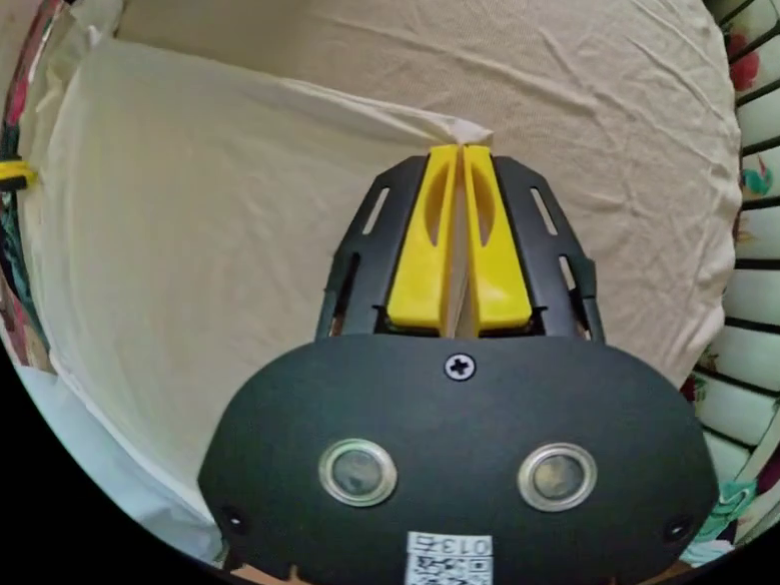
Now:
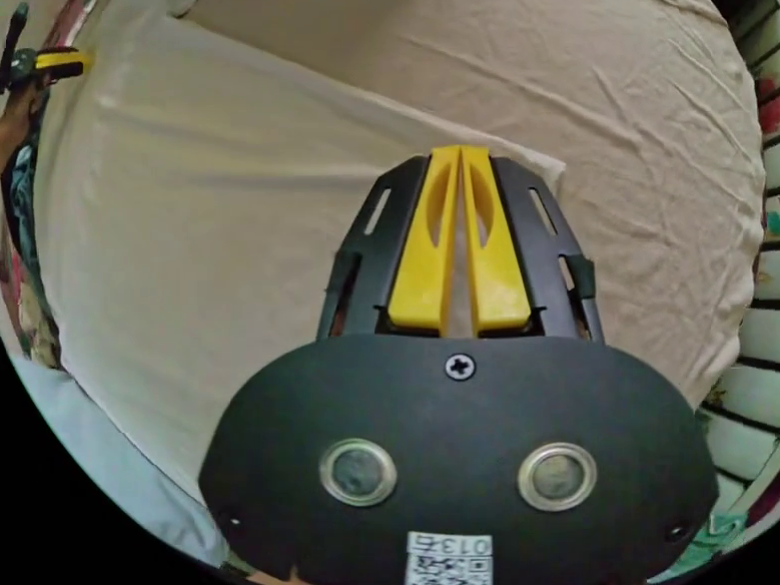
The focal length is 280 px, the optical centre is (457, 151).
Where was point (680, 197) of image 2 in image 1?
[646, 163]
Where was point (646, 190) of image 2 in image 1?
[606, 159]
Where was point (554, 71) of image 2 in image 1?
[494, 37]
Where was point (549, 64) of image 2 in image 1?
[488, 30]
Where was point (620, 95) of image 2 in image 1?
[571, 57]
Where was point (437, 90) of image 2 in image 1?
[364, 72]
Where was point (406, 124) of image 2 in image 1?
[333, 113]
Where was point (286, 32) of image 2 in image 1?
[214, 32]
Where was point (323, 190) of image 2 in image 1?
[258, 193]
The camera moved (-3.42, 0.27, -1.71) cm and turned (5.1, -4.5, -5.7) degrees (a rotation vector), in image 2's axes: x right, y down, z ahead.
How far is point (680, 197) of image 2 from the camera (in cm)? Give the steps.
In image 1: (646, 163)
Lens distortion: too large to triangulate
Depth by eye ≈ 23.5 cm
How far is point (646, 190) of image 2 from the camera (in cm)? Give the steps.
In image 1: (606, 159)
Lens distortion: too large to triangulate
Depth by eye ≈ 23.4 cm
